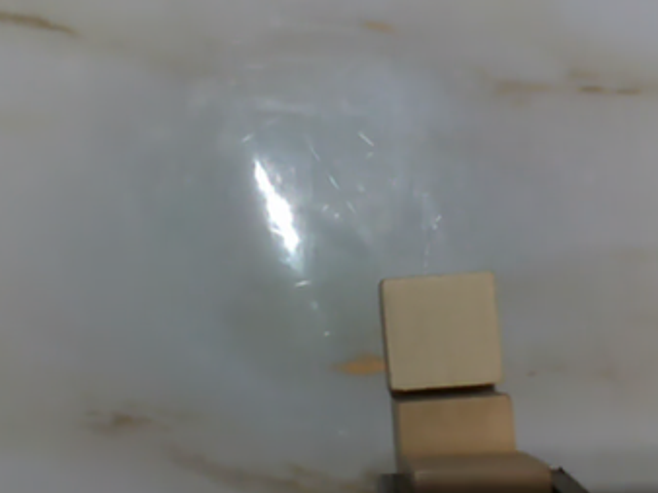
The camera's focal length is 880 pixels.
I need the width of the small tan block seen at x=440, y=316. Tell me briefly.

For the small tan block seen at x=440, y=316, the width is 0.029 m.

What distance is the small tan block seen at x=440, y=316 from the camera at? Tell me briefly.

The distance from the camera to the small tan block seen at x=440, y=316 is 0.231 m.

